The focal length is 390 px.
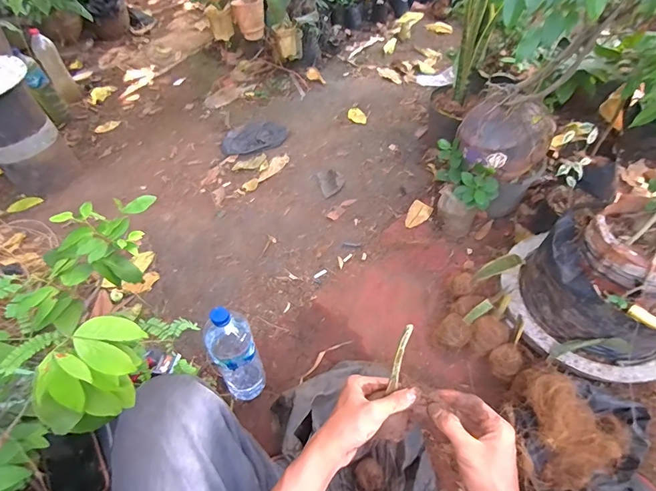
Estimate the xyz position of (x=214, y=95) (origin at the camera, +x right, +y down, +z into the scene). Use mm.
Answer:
(-452, -595, 1560)

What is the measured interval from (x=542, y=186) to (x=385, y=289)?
0.58m

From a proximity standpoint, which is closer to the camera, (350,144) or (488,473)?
(488,473)

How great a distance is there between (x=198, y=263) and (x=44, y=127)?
675mm

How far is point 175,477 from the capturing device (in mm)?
396

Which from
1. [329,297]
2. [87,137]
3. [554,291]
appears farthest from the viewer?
[87,137]

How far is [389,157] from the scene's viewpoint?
1.31 meters

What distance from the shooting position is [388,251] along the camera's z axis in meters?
1.08

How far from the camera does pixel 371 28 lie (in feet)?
6.27

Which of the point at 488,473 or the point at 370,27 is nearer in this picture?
the point at 488,473

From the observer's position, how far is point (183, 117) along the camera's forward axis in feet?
5.08

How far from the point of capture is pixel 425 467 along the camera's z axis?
0.71 m

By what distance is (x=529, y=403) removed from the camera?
2.212ft

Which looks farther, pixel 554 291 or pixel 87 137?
pixel 87 137

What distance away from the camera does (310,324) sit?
3.187ft

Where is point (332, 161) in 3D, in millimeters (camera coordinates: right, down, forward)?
(14, -281, 1308)

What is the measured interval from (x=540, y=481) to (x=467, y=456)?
0.30 m

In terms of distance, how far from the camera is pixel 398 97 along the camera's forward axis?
5.094 feet

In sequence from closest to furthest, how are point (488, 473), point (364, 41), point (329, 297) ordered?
point (488, 473) < point (329, 297) < point (364, 41)

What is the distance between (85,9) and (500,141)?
1947 mm

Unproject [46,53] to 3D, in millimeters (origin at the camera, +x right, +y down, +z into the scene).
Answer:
(-1084, -742, 1513)

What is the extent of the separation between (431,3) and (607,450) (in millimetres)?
2041

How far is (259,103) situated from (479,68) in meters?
0.82
